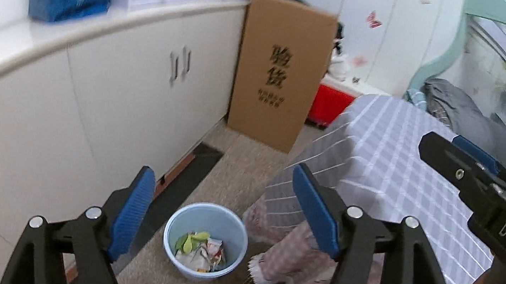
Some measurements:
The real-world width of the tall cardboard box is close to 44.1 cm.
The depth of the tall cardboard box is 97.8 cm.
